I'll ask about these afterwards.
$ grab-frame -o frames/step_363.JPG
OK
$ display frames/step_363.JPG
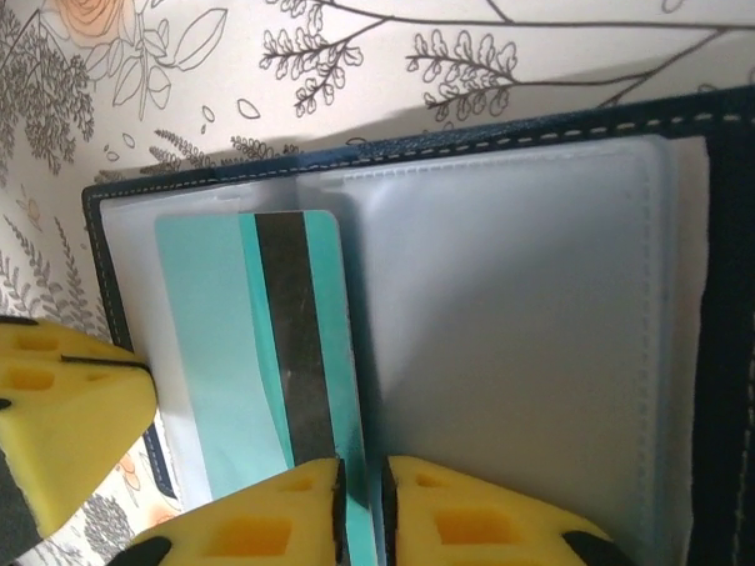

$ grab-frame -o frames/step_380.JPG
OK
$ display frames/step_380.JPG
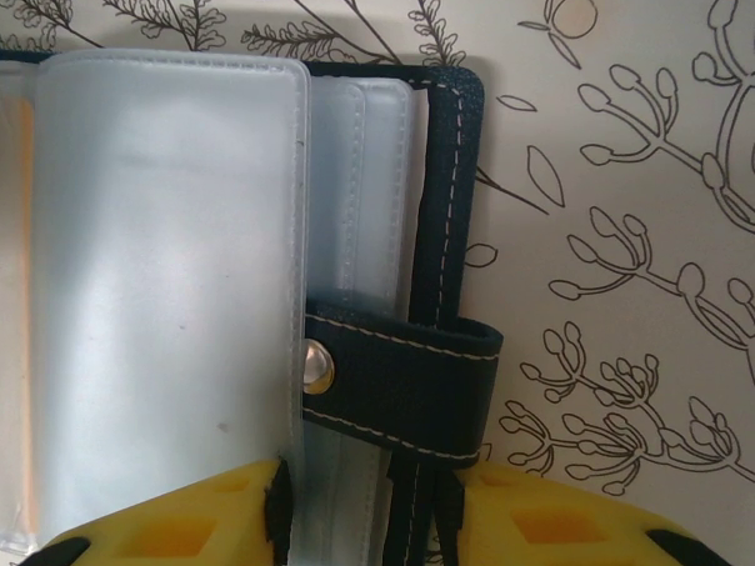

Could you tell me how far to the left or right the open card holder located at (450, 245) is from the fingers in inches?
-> right by 0.6 inches
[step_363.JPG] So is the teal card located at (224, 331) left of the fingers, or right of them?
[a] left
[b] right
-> a
